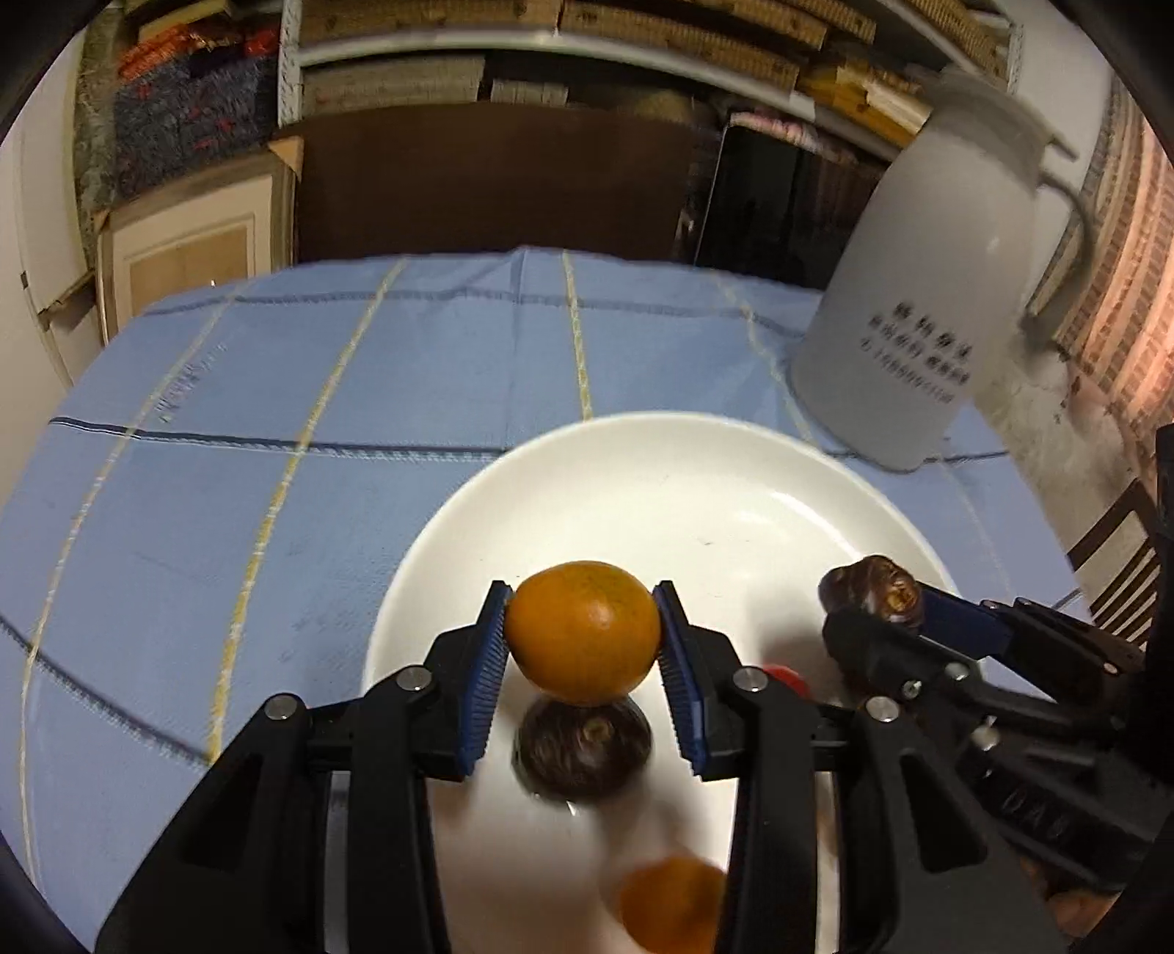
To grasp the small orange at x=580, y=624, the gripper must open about 0.04 metres.
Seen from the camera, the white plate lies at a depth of 0.21 metres.
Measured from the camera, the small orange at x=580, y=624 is 0.10 metres away.
